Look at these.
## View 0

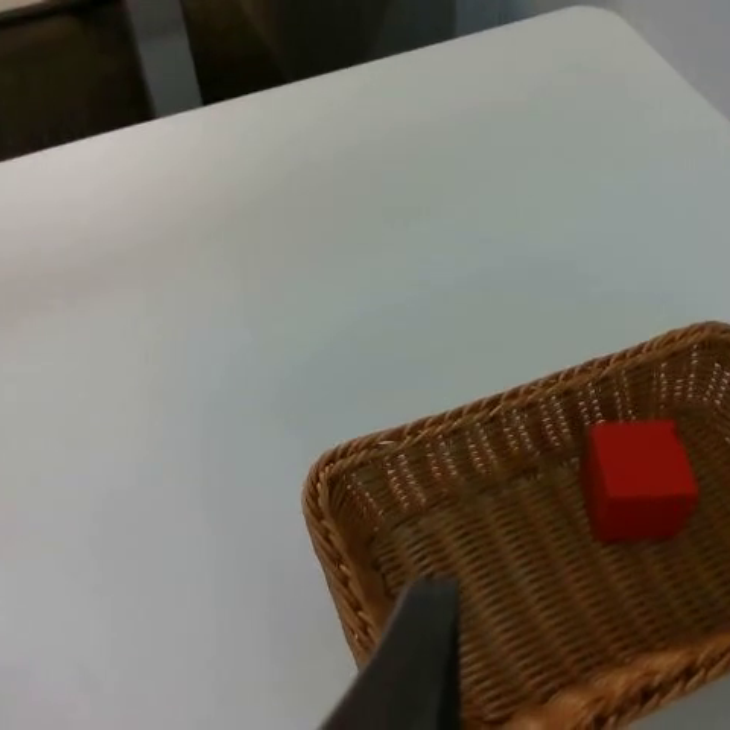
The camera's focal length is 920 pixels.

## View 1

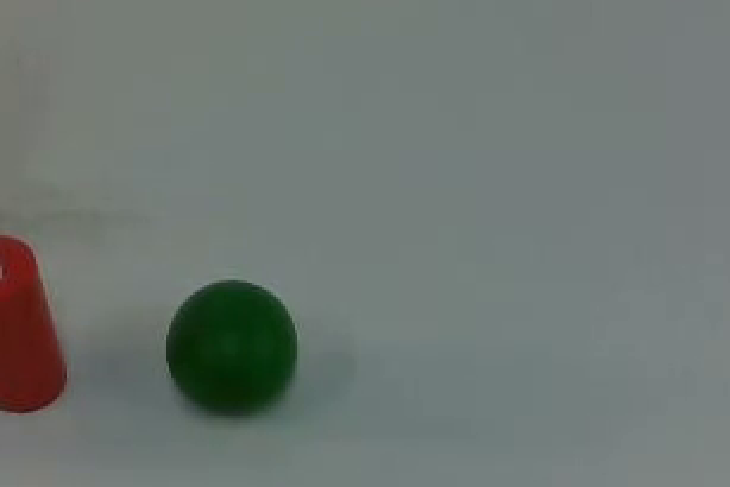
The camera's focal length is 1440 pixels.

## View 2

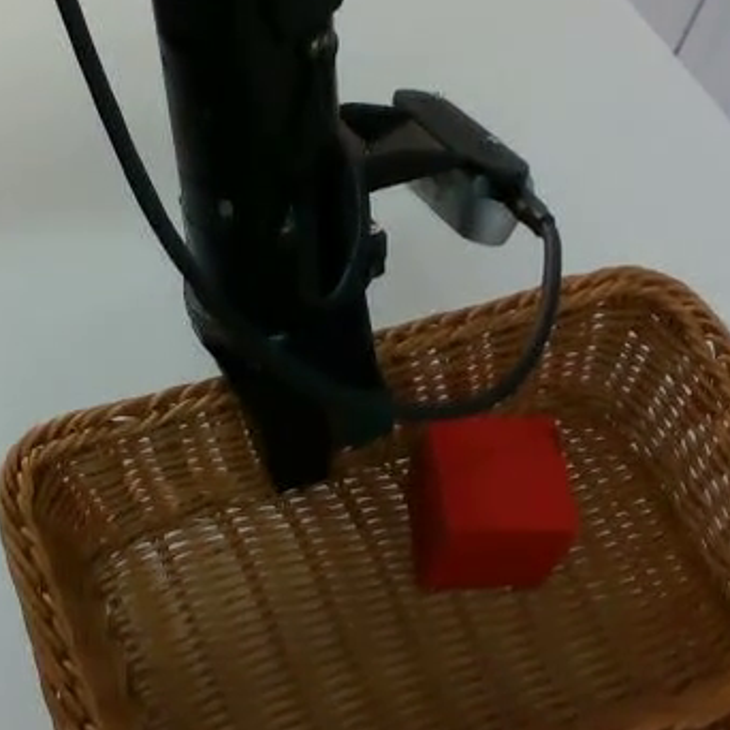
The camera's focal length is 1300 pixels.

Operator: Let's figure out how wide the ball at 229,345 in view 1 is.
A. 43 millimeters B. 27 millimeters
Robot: A
